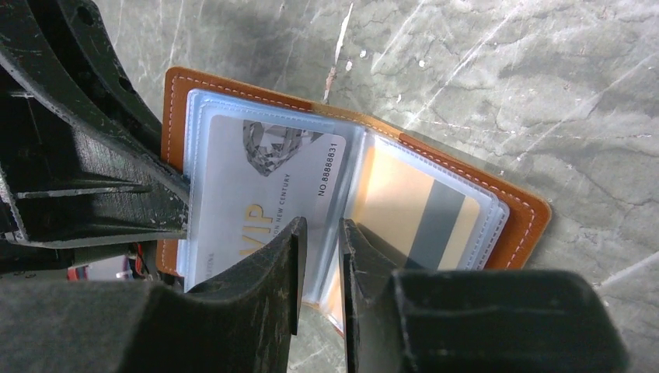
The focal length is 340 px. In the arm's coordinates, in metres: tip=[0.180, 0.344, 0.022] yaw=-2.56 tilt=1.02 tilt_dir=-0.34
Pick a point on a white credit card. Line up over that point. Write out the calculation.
White credit card: at (273, 163)
Going straight down, the gripper lands at: (327, 225)
Gap right in the picture ≈ -0.009 m
Gap up in the picture ≈ 0.029 m
Picture right, in the arm's axes = (cos(yaw), sin(yaw)) = (cos(-2.56), sin(-2.56)) = (-0.836, -0.549)
Picture up, in the arm's axes = (-sin(yaw), cos(yaw)) = (0.549, -0.836)
Move = gap right × picture right + gap up × picture up = -0.009 × (-0.836, -0.549) + 0.029 × (0.549, -0.836) = (0.023, -0.019) m
Goal = tip + move = (0.180, 0.344) + (0.023, -0.019) = (0.203, 0.325) m
Length of the move = √(0.023² + (-0.019)²) = 0.030 m
Lined up already (within 0.02 m)? 0.030 ≥ 0.02, so no
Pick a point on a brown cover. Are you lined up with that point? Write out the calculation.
Brown cover: at (522, 231)
Going straight down, the gripper lands at: (327, 225)
Gap right in the picture ≈ 0.077 m
Gap up in the picture ≈ 0.010 m
Picture right, in the arm's axes = (cos(yaw), sin(yaw)) = (cos(-2.56), sin(-2.56)) = (-0.836, -0.549)
Picture up, in the arm's axes = (-sin(yaw), cos(yaw)) = (0.549, -0.836)
Move = gap right × picture right + gap up × picture up = 0.077 × (-0.836, -0.549) + 0.010 × (0.549, -0.836) = (-0.059, -0.051) m
Goal = tip + move = (0.180, 0.344) + (-0.059, -0.051) = (0.121, 0.293) m
Length of the move = √((-0.059)² + (-0.051)²) = 0.078 m
Lined up (within 0.02 m)? 0.078 ≥ 0.02, so no
